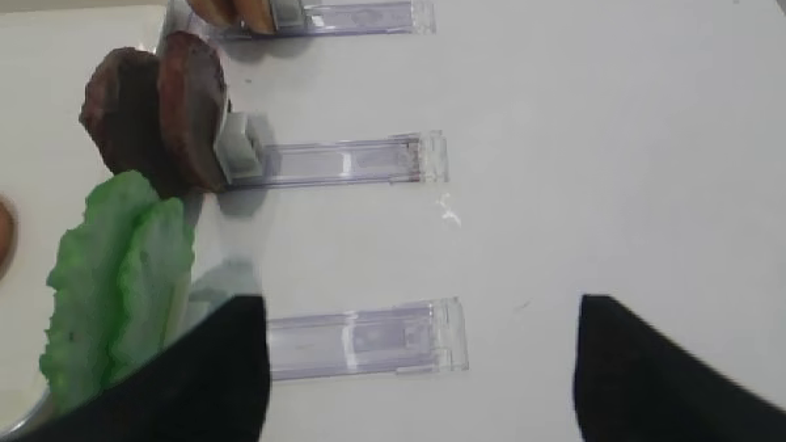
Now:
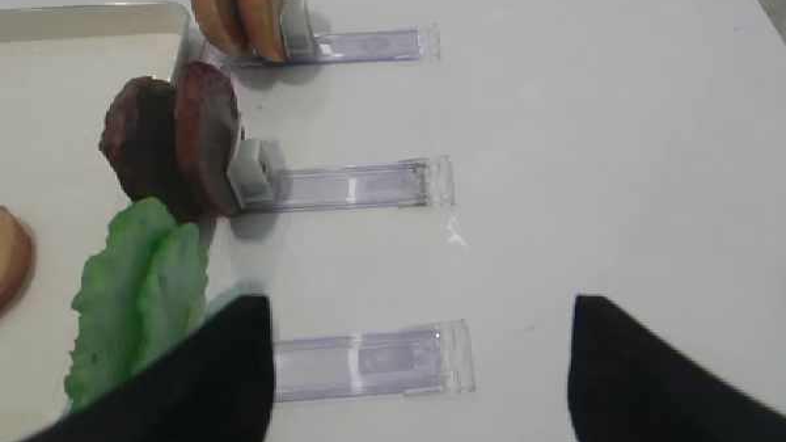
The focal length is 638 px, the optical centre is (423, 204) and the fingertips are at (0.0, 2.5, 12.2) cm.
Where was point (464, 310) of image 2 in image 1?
[457, 287]
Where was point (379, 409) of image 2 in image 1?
[371, 388]
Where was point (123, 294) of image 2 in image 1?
[102, 270]
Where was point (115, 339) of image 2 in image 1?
[94, 316]
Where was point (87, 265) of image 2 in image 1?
[63, 240]
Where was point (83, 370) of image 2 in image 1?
[59, 349]
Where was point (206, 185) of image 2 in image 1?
[191, 159]
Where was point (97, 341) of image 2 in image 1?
[74, 319]
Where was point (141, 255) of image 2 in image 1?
[122, 230]
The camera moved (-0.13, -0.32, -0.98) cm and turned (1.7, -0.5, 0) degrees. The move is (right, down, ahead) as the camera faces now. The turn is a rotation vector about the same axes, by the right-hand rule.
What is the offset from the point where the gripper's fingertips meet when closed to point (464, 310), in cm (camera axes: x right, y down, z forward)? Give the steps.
In image 1: (457, 287)
Lens distortion: small
Corrected for the turn = (457, 287) rotated by (-1.7, 0.5, 0) degrees = (463, 306)
Disparity in y = 306 − 310 = -4 px, too small to triangulate
Estimated depth ≈ 37.1 cm
Right of the camera = (x − centre x) × depth / focal length = (464 − 423) × 37.1 / 638 = 2.4 cm
Down from the camera = (y − centre y) × depth / focal length = (310 − 204) × 37.1 / 638 = 6.2 cm
Offset = (right, down, depth) − fingertips = (2.4, 6.2, 37.1) − (0.0, 2.5, 12.2) = (2.4, 3.7, 24.9) cm
Between the fingers? no
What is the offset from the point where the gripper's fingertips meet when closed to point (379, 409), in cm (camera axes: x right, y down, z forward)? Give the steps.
In image 1: (371, 388)
Lens distortion: small
Corrected for the turn = (371, 388) rotated by (-1.7, 0.5, 0) degrees = (376, 409)
Disparity in x = 376 − 379 = -3 px, too small to triangulate
Estimated depth ≈ 33.6 cm
Right of the camera = (x − centre x) × depth / focal length = (379 − 423) × 33.6 / 638 = -2.3 cm
Down from the camera = (y − centre y) × depth / focal length = (409 − 204) × 33.6 / 638 = 10.8 cm
Offset = (right, down, depth) − fingertips = (-2.3, 10.8, 33.6) − (0.0, 2.5, 12.2) = (-2.3, 8.3, 21.4) cm
Between the fingers? no
